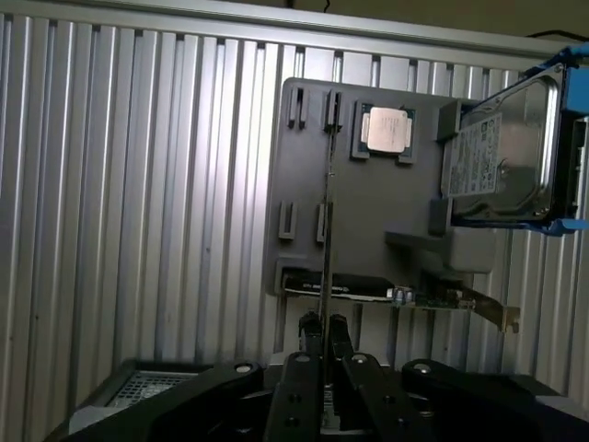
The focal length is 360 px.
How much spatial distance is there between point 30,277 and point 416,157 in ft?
1.296

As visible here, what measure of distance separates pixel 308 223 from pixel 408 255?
10.8 cm

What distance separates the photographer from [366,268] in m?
0.367

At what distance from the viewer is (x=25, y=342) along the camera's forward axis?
1.136 feet

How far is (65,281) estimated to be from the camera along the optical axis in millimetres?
349

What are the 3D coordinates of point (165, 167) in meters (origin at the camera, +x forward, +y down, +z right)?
(0.356, -0.057, -0.127)

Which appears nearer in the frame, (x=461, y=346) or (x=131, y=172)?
(x=131, y=172)

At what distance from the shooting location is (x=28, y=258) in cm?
34.7

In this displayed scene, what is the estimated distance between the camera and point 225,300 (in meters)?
0.362

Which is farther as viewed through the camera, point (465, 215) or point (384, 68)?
point (384, 68)

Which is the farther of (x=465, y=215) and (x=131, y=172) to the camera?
(x=131, y=172)

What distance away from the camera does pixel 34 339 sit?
347mm

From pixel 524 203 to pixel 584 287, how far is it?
0.235m

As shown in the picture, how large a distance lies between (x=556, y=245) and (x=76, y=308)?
50.2 centimetres

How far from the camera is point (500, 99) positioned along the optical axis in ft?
0.926

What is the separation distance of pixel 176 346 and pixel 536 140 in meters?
0.350

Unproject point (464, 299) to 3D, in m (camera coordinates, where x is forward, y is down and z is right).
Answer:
(0.303, 0.063, 0.144)

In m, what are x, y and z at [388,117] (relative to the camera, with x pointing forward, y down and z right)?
(0.353, -0.105, 0.093)

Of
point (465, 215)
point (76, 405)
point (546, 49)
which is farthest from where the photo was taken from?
point (546, 49)

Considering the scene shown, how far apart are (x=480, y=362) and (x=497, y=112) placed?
258mm

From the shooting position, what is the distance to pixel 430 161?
37.1 centimetres

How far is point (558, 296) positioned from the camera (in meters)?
0.389

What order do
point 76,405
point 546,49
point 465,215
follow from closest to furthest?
point 465,215
point 76,405
point 546,49
